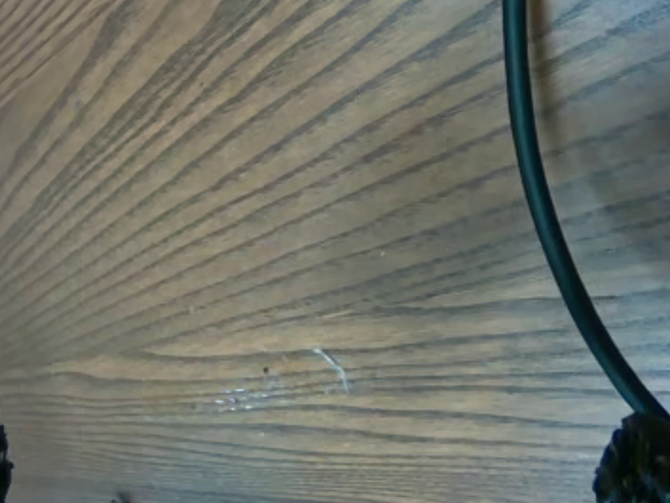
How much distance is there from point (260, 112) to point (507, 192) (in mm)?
76

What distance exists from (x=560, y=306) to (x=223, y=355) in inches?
5.18

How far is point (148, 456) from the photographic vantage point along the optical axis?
0.992 feet

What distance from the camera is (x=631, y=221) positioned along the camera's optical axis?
13.8 centimetres

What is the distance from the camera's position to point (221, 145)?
0.195 meters

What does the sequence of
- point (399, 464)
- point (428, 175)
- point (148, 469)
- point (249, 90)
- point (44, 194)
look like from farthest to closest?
1. point (148, 469)
2. point (44, 194)
3. point (399, 464)
4. point (249, 90)
5. point (428, 175)

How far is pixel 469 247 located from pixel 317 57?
6.5cm

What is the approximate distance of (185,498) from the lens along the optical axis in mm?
299

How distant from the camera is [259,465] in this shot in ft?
0.835

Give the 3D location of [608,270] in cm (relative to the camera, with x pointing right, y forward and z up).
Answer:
(6.4, 14.5, -0.4)

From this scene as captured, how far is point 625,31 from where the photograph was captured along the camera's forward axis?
0.404 feet

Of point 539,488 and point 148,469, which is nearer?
point 539,488

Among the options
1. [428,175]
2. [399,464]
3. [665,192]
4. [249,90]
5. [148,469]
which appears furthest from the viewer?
[148,469]

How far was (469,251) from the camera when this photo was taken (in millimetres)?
163

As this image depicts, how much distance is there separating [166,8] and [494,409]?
0.155 metres

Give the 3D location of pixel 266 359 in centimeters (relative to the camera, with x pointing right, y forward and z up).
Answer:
(-2.5, 22.5, -3.9)

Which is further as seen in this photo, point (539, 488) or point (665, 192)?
point (539, 488)

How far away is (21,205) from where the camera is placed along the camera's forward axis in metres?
0.277

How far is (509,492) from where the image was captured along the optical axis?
188mm

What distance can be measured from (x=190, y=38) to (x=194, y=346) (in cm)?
12.0

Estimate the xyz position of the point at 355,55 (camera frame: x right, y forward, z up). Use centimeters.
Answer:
(0.5, 15.8, 5.1)
